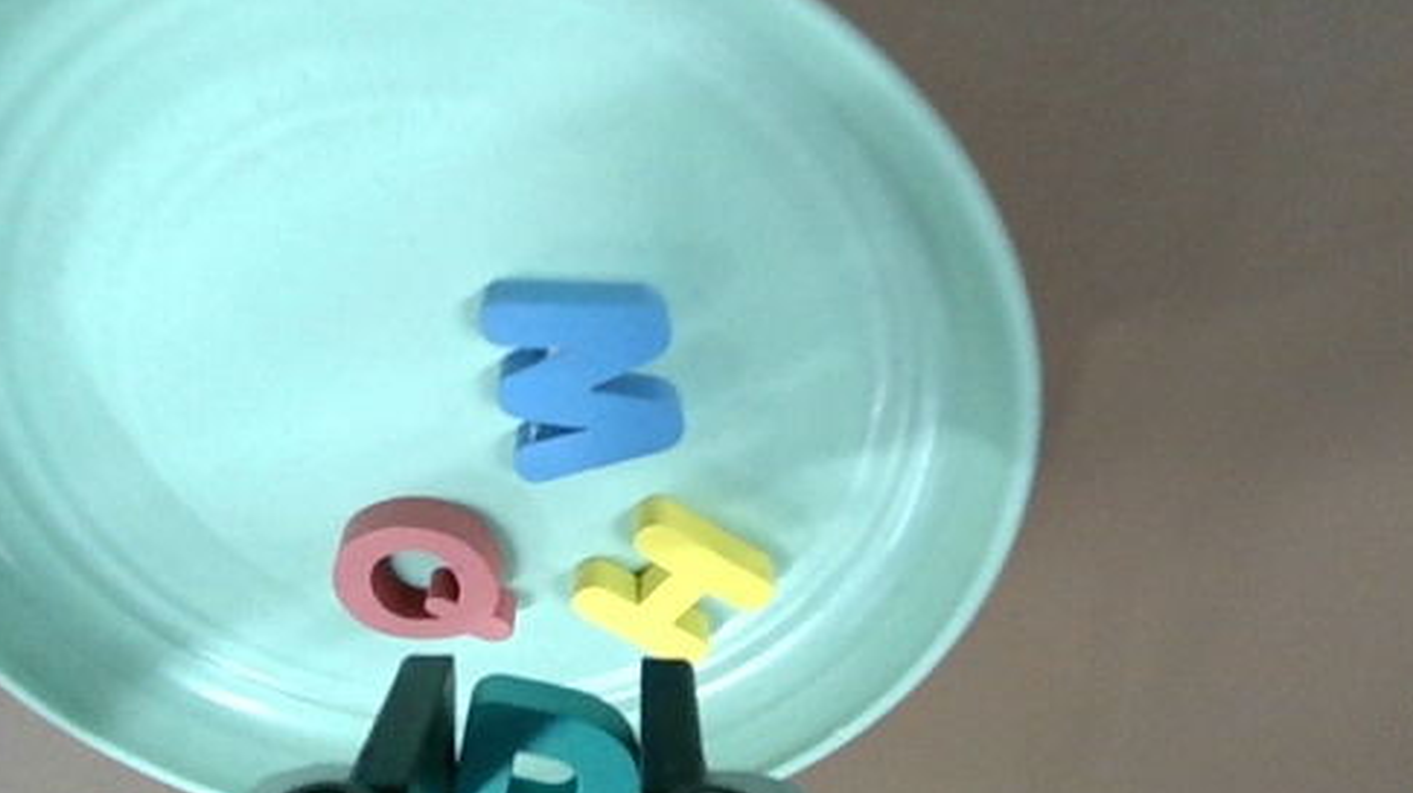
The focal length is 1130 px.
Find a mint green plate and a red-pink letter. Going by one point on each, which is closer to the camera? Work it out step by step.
Mint green plate: pixel (161, 214), depth: about 18.7 cm
Red-pink letter: pixel (467, 596), depth: about 22.4 cm
Depths: 18.7 < 22.4
Answer: mint green plate
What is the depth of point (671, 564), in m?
0.217
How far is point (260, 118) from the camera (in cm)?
17.7
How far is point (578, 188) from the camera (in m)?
0.183
